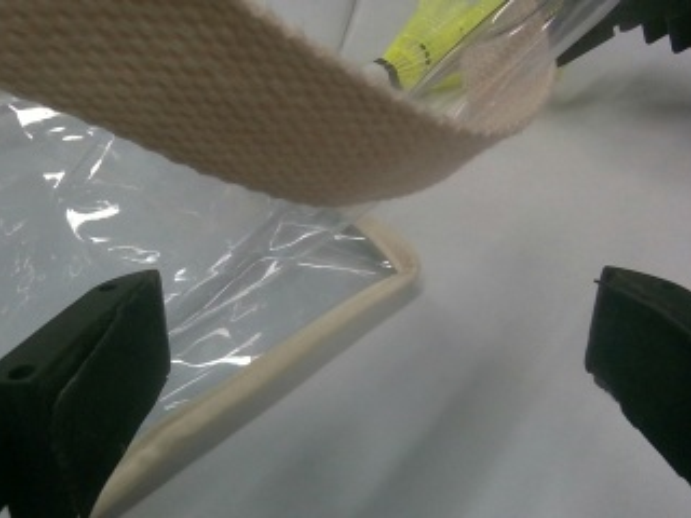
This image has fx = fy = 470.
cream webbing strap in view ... YES
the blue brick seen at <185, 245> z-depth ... not found
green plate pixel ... not in view
